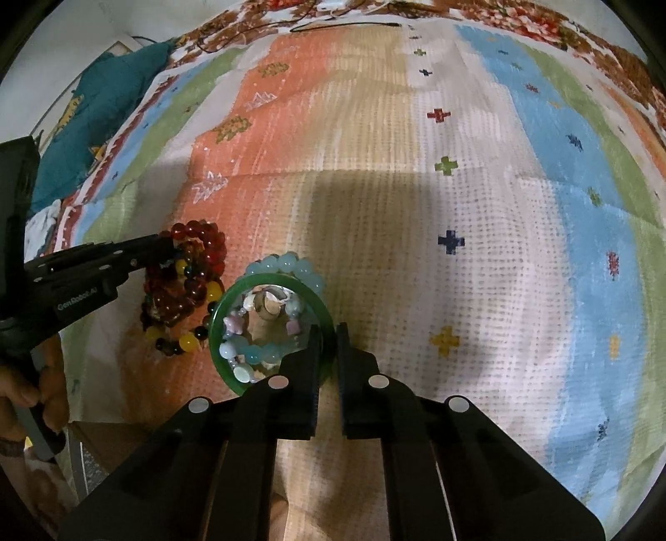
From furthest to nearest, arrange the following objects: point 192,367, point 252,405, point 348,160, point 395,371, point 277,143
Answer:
point 277,143, point 348,160, point 192,367, point 395,371, point 252,405

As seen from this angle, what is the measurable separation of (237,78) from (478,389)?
43.6 cm

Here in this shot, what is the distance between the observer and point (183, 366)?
0.470 feet

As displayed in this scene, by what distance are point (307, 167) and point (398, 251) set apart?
9.4cm

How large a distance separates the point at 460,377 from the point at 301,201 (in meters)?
0.14

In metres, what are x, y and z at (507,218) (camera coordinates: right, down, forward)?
(0.108, -0.033, 0.128)

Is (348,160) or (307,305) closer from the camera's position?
(307,305)

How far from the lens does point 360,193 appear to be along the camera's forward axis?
0.16 m

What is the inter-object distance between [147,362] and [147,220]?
14.1cm

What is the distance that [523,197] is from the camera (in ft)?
0.42

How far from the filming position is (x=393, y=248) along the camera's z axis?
0.14m

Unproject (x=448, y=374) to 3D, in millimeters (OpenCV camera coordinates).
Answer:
(58, 50, 111)

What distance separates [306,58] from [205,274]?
1.015 ft

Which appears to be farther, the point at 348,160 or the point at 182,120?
the point at 182,120

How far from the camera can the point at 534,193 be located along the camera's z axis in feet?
0.42

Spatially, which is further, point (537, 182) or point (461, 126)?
point (461, 126)

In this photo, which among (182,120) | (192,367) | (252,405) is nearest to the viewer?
(252,405)

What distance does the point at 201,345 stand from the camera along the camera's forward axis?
14.6cm

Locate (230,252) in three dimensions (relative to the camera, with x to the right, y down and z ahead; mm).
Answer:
(-69, -14, 166)

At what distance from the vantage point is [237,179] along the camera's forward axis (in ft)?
0.62

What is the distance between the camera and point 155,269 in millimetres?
164

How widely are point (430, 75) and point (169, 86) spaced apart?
1.783 ft

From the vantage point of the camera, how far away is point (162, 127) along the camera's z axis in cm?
28.3
